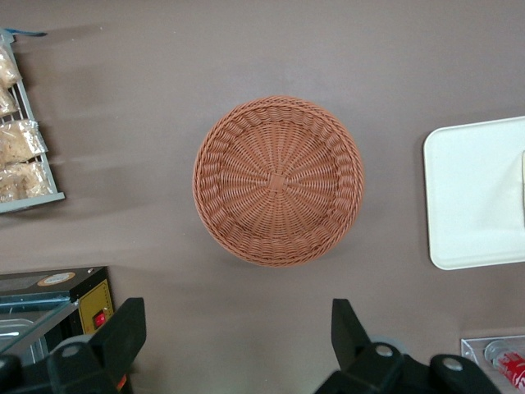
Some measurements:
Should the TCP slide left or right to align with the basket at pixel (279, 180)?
Right.

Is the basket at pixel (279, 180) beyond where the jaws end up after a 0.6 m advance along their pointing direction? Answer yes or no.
No.

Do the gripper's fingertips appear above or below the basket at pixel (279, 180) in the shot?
Below.

